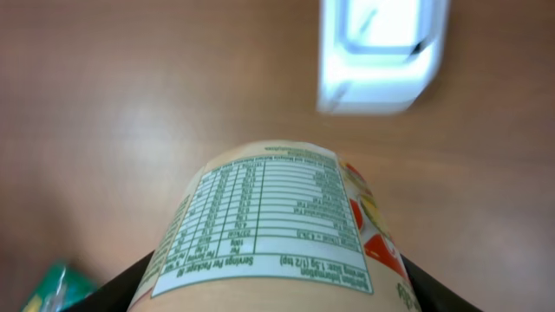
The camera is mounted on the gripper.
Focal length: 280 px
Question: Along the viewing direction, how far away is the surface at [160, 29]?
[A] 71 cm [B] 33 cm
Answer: B

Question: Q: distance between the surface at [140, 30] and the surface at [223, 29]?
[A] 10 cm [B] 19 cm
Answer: A

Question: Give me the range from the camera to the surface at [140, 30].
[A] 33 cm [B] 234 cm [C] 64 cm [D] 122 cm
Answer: A

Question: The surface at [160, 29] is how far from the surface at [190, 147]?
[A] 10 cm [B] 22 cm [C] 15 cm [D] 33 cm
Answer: C

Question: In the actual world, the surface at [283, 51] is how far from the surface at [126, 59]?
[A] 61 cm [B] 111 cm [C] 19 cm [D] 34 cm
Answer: C

